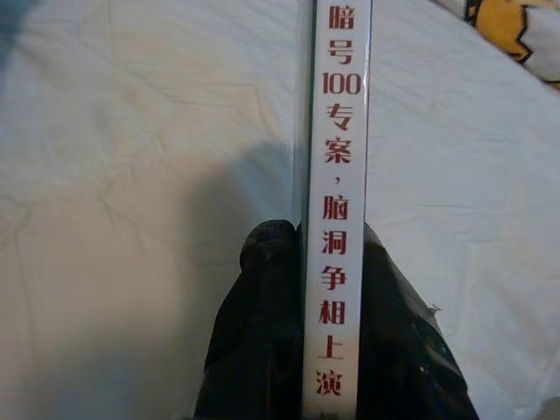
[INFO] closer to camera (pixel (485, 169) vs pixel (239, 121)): Pixel (239, 121).
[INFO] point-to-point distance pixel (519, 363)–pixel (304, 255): 27.6 centimeters.
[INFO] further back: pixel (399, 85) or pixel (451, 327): Pixel (399, 85).
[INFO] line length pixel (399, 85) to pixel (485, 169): 10.8 centimeters.
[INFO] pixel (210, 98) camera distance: 23.8 centimeters.
